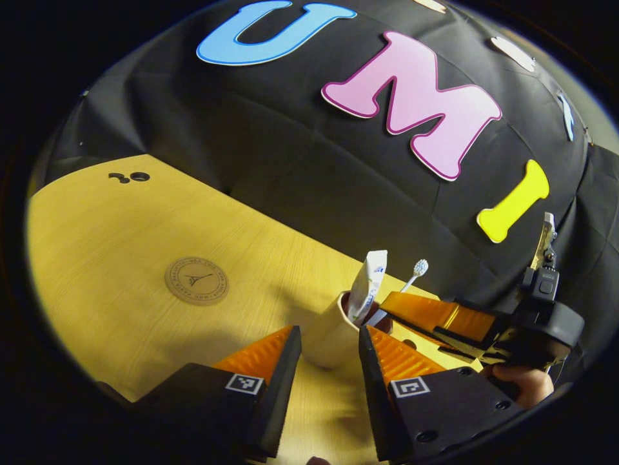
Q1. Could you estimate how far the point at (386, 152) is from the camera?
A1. 0.367 meters.

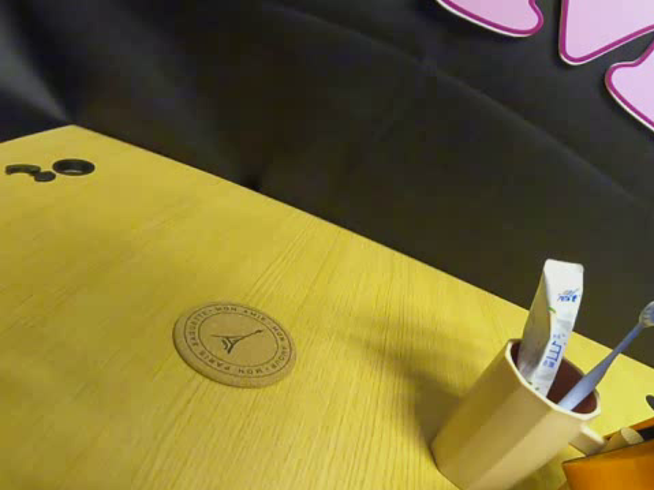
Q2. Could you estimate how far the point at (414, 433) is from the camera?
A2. 0.279 meters.

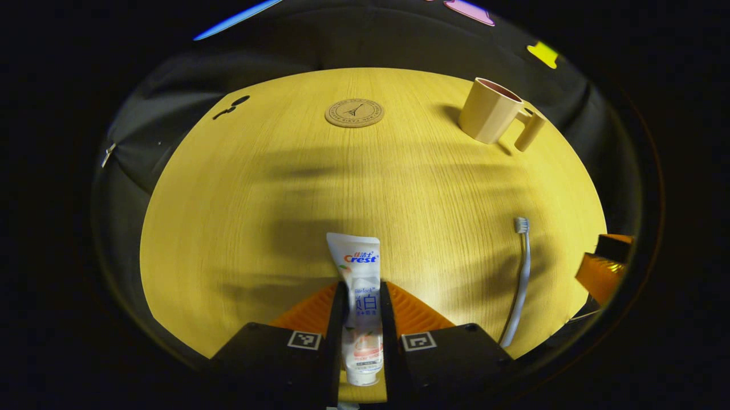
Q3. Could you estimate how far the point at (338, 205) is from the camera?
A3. 0.172 meters.

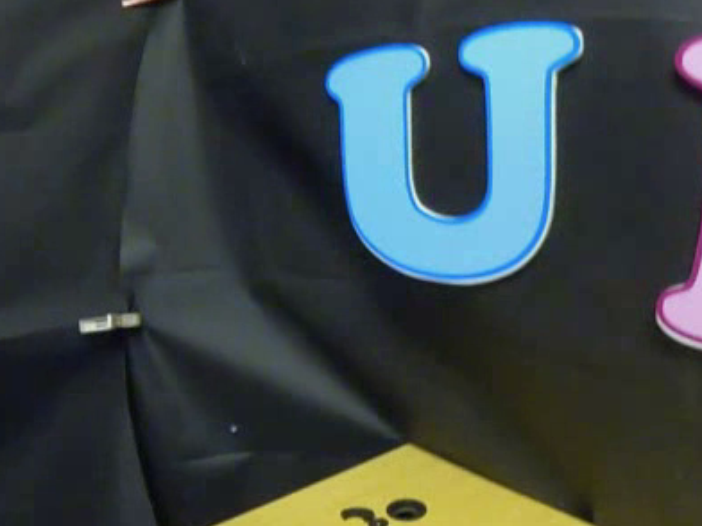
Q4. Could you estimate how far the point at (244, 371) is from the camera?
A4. 1.011 meters.

